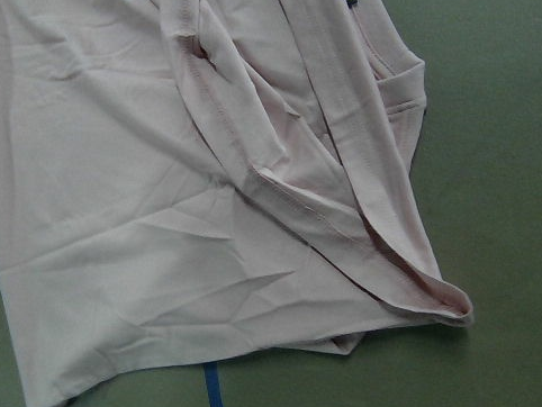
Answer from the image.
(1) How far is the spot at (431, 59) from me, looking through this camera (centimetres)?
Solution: 29.6
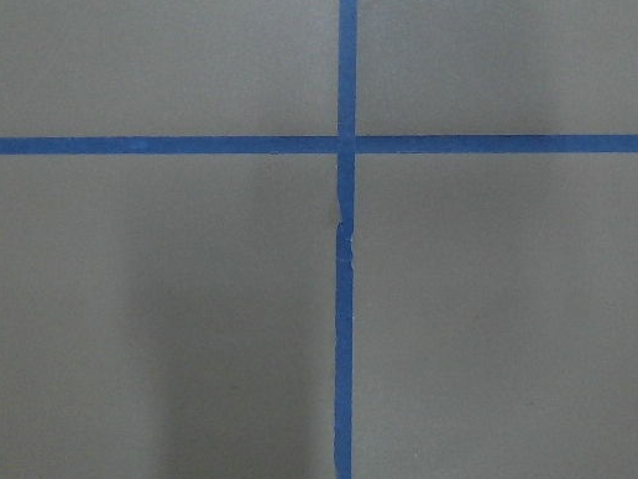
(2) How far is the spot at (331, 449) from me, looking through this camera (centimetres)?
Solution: 32.8
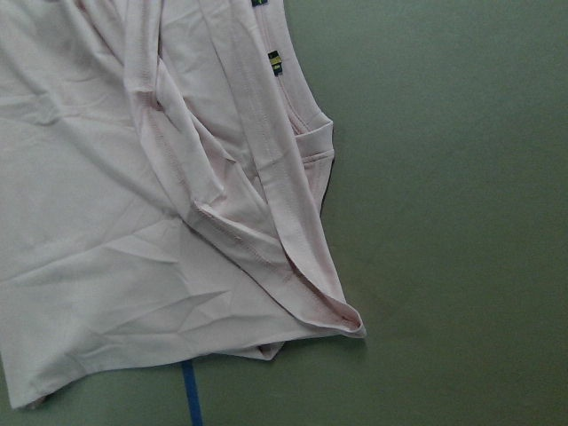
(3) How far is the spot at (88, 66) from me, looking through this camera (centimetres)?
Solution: 35.4
